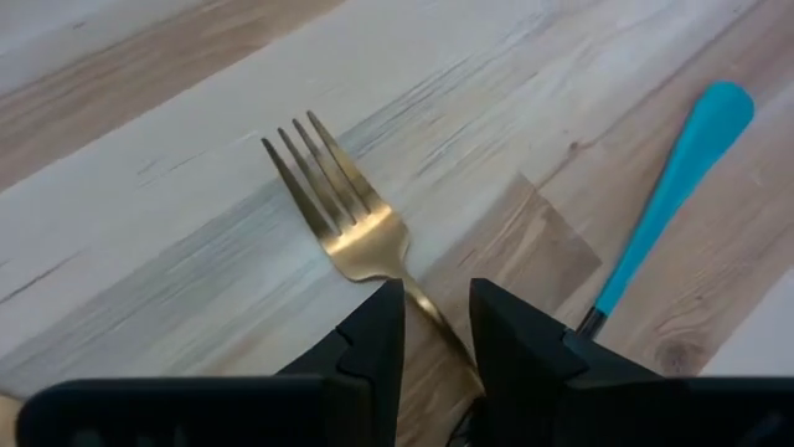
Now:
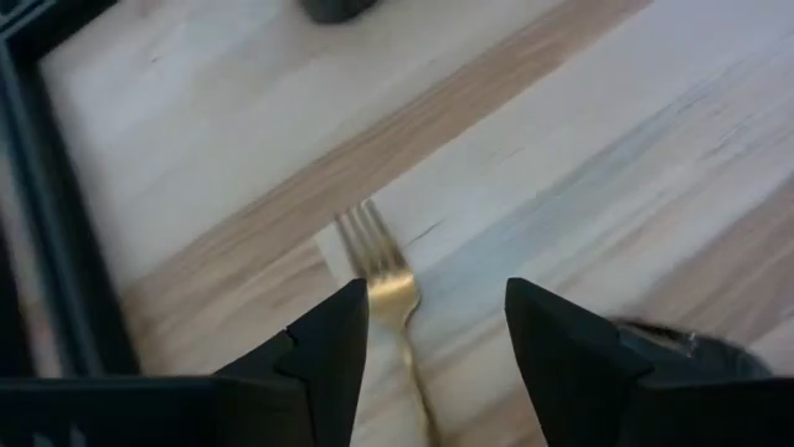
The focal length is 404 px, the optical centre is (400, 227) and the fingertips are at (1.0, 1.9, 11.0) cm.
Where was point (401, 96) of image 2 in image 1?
[17, 70]
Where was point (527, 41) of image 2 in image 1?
[220, 14]
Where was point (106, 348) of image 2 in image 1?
out of view
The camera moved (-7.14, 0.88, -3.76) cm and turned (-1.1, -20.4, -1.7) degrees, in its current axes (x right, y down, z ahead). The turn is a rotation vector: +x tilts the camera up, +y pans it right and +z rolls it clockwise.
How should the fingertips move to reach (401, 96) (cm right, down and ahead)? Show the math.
Same point in image 1: (17, 70)
Lens distortion: small
With the camera's turn undone = (17, 70) rotated by (1.1, 20.4, 1.7) degrees = (230, 88)
Disparity in x = 230 - 401 = -171 px
Pixels from centre = 230 - 400 = -170 px
Depth = (focal length · move right - pixels from centre · move ahead) / disparity = (404 · (-7.14) - (-170) · (-3.76)) / (-171) = (-2884.56 - 639.2) / (-171) = -3523.76 / (-171) = 20.6 cm
Right of the camera = (x - centre x) · depth / focal length = (401 - 400) · 20.6 / 404 = 0.1 cm
Down from the camera = (y - centre y) · depth / focal length = (96 - 227) · 20.6 / 404 = -6.7 cm
From the fingertips = (right, down, depth) - fingertips = (0.1, -6.7, 20.6) - (1.0, 1.9, 11.0) = (-0.9, -8.6, 9.6) cm
If I closed now, would that point be between the fingertips? no
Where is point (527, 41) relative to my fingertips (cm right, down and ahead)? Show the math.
Same point in image 1: (220, 14)
Lens distortion: small
With the camera's turn undone = (220, 14) rotated by (1.1, 20.4, 1.7) degrees = (379, 19)
Disparity in x = 379 - 527 = -148 px
Pixels from centre = 379 - 400 = -21 px
Depth = (focal length · move right - pixels from centre · move ahead) / disparity = (404 · (-7.14) - (-21) · (-3.76)) / (-148) = (-2884.56 - 78.96) / (-148) = -2963.52 / (-148) = 20.0 cm
Right of the camera = (x - centre x) · depth / focal length = (527 - 400) · 20.0 / 404 = 6.3 cm
Down from the camera = (y - centre y) · depth / focal length = (41 - 227) · 20.0 / 404 = -9.2 cm
From the fingertips = (right, down, depth) - fingertips = (6.3, -9.2, 20.0) - (1.0, 1.9, 11.0) = (5.3, -11.1, 9.0) cm
If I closed now, would that point be between the fingertips? no
